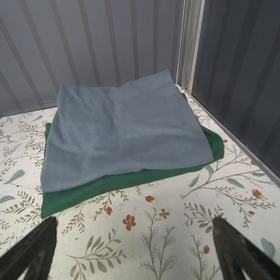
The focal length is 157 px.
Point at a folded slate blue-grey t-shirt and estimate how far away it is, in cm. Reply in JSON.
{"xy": [125, 131], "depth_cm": 26.7}
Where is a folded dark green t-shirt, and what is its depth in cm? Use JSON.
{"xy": [89, 194], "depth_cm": 21.6}
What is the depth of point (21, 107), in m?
0.441
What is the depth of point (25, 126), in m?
0.371
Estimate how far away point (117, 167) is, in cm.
20.8
